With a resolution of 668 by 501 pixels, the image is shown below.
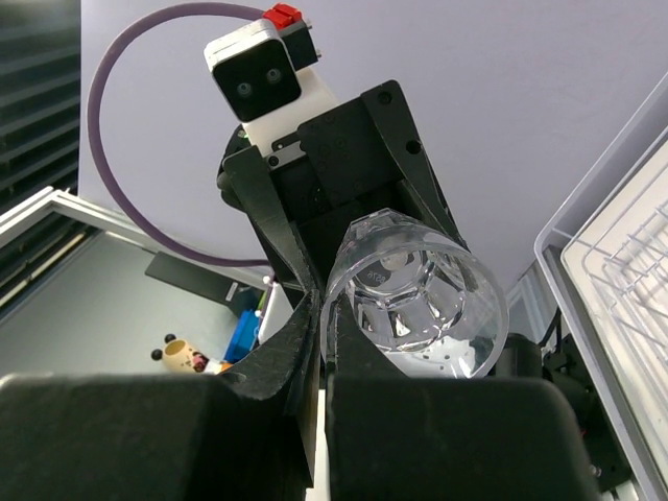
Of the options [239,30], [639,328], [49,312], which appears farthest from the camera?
[49,312]

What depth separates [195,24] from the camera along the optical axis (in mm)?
608

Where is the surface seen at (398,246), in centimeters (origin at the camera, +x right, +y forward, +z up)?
(2.0, 15.0, 0.0)

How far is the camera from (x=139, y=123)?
28.24 inches

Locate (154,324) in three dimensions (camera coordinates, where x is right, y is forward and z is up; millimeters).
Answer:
(-1470, 3199, -597)

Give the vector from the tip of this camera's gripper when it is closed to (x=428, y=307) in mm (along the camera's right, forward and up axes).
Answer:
(45, 37, -9)

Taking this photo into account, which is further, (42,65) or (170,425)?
(42,65)

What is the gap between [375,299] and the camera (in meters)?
0.196

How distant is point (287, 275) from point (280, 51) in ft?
0.385

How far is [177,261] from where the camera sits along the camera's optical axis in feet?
3.086

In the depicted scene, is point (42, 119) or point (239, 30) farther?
point (42, 119)

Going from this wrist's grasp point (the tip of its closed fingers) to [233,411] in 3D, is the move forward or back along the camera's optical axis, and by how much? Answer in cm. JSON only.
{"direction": "back", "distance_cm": 10.9}

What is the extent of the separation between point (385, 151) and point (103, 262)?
3853mm

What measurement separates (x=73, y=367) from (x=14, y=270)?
864 mm

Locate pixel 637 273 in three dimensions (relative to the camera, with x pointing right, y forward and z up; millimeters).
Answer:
(379, 521, -33)

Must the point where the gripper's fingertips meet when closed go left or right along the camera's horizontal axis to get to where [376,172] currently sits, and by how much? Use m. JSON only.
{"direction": "right", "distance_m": 0.024}

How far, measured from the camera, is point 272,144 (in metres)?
0.239

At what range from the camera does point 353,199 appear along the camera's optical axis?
0.230 m

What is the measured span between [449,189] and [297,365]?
66.1cm

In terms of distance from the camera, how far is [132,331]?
3.119m

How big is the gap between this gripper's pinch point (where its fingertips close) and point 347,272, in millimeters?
13

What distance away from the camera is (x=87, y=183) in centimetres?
81.4

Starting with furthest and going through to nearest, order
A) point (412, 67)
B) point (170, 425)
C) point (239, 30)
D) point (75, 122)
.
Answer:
point (75, 122) > point (412, 67) > point (239, 30) > point (170, 425)

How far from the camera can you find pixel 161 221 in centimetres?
83.2

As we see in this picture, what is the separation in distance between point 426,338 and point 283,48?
0.534 feet

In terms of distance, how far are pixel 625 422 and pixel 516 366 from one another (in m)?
0.125

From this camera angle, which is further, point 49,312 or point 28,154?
point 49,312
